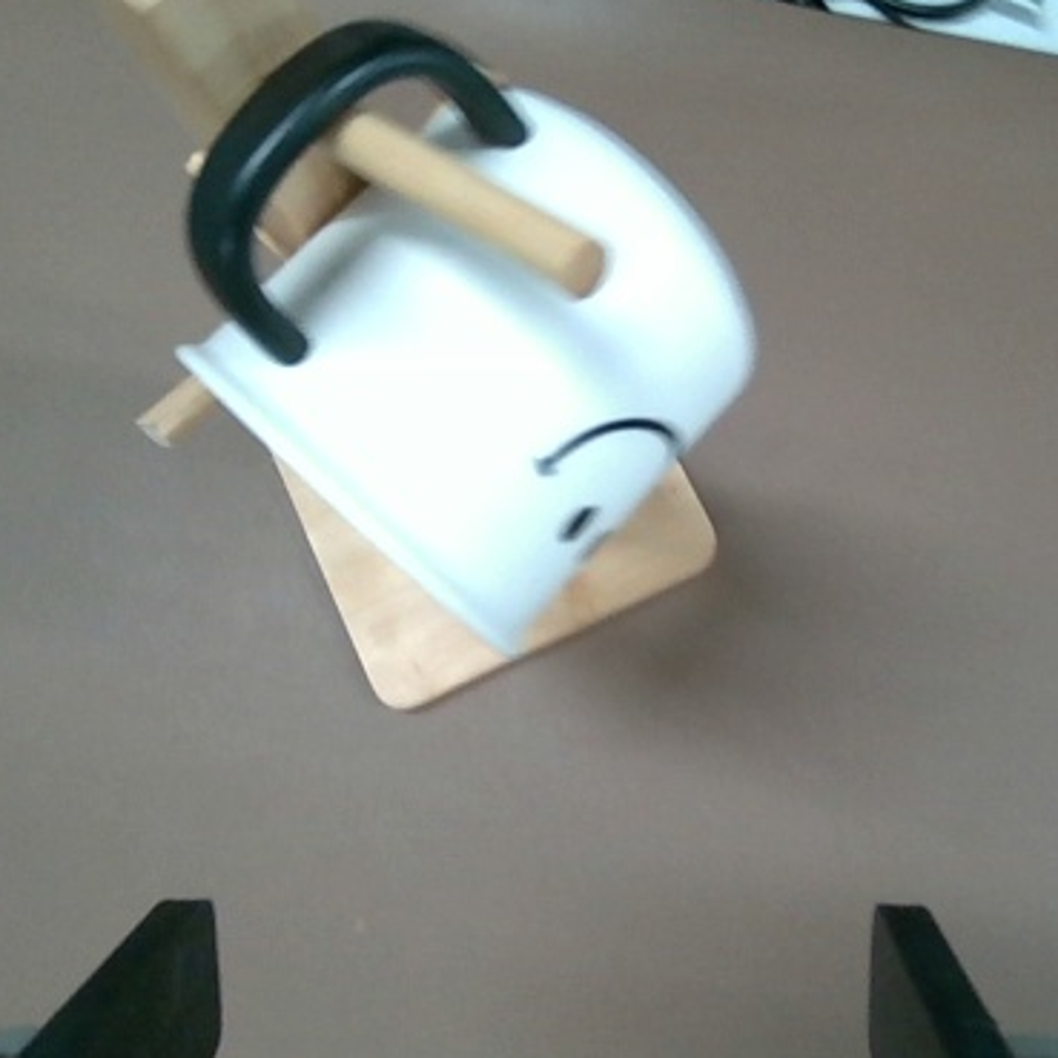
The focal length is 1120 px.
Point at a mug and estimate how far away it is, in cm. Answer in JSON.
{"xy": [485, 420], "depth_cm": 20.1}
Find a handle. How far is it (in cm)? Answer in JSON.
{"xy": [328, 75], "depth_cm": 17.5}
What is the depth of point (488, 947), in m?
0.46
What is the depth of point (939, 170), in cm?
51.7
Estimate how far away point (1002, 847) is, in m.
0.46
